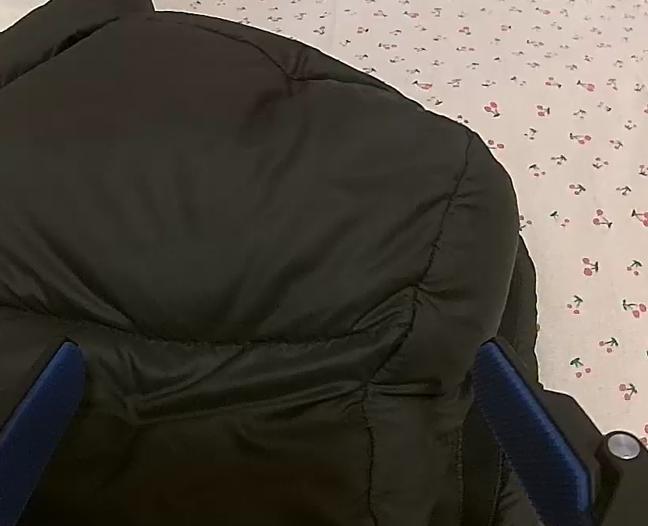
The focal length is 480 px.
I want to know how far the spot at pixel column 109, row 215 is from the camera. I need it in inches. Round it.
5 inches.
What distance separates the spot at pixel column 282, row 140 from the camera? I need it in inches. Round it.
6 inches.
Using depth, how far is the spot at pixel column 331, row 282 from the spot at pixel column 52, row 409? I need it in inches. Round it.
3 inches.
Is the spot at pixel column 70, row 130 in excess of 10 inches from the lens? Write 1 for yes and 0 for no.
0
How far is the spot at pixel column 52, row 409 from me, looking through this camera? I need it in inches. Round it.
4 inches.
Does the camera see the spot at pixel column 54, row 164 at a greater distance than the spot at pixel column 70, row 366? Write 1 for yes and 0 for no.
1
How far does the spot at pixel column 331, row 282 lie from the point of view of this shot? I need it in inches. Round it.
5 inches.
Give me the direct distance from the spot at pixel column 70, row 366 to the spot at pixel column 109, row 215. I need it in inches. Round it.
2 inches.
